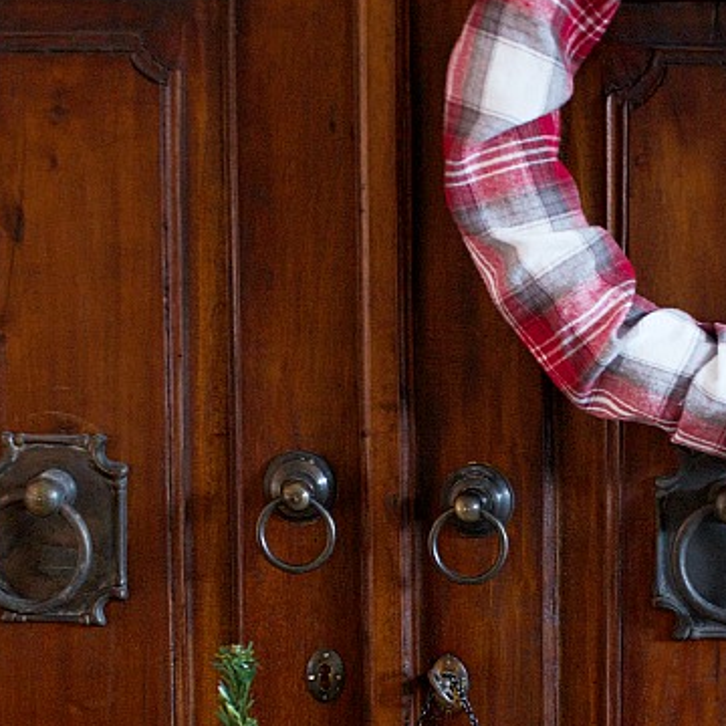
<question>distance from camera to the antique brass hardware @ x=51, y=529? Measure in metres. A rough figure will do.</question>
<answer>around 1.3 m</answer>
